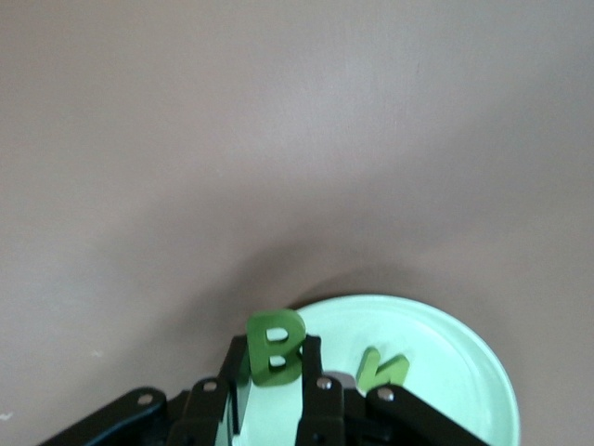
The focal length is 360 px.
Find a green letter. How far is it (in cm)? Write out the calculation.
Location: (275, 360)
Endpoints: (274, 311), (281, 384)
Span in the image = sqrt((281 - 274)^2 + (384 - 311)^2) = 73 px
Real span: about 3.2 cm
Distance from the camera = focal length * real span / span in the image = 360 * 3.2 / 73 = 15.8 cm
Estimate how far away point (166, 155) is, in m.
0.222
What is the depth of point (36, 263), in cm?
23.2
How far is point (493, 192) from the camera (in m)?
0.227
